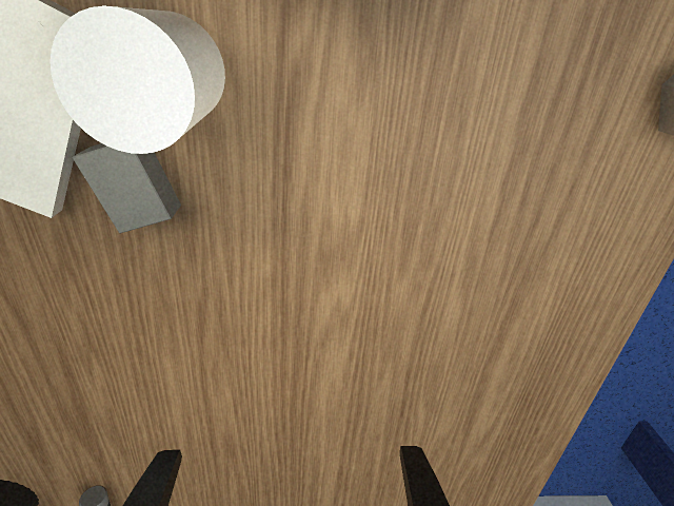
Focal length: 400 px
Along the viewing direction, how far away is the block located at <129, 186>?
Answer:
17.9 cm.
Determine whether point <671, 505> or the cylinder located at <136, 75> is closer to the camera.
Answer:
The cylinder located at <136, 75>.
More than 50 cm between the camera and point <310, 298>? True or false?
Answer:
False.
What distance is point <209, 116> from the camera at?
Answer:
18.3 cm.
